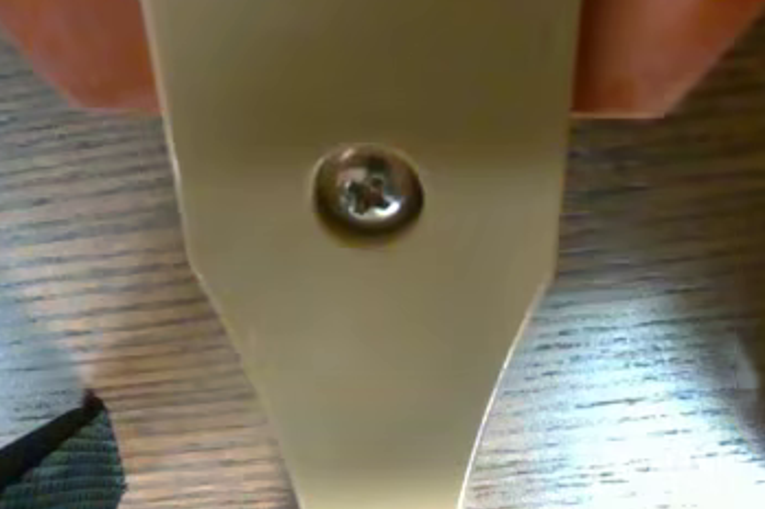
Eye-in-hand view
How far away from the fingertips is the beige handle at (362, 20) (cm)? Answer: 6.2
